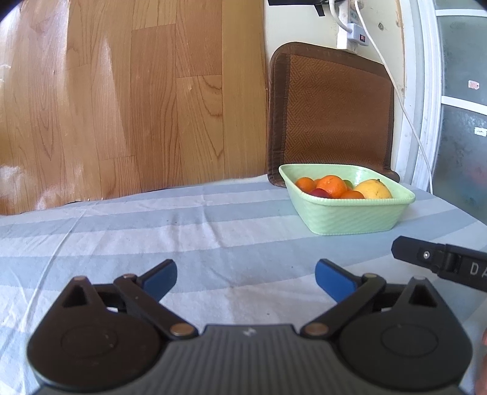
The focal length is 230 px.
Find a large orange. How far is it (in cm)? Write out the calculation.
Location: (332, 184)
Edges: (321, 178), (344, 192)
Span in the image = √((344 − 321)² + (192 − 178)²) = 27 px
Actual span ≈ 3.4 cm
Depth = focal length × actual span / span in the image = 230 × 3.4 / 27 = 29.0 cm
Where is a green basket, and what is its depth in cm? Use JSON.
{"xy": [325, 215], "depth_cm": 24.1}
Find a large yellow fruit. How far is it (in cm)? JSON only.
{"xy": [371, 188], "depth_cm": 25.7}
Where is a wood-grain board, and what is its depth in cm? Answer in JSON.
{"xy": [120, 97], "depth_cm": 34.4}
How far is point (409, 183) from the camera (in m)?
0.577
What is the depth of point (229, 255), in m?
0.228
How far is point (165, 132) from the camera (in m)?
0.402
